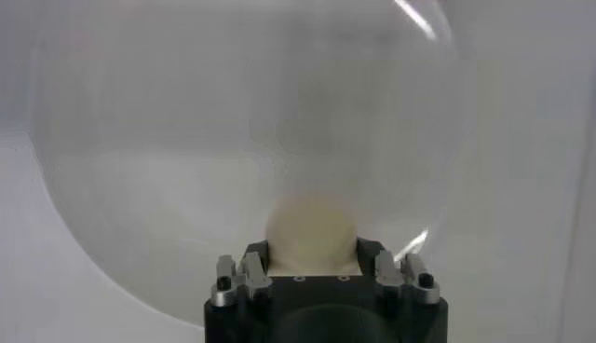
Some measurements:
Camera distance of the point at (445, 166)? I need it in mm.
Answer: 268 millimetres
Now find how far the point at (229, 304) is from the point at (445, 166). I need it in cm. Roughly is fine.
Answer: 21 centimetres
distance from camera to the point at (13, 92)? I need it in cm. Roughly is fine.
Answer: 21 centimetres
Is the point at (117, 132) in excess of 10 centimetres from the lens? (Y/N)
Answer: Y
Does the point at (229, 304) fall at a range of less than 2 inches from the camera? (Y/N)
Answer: N
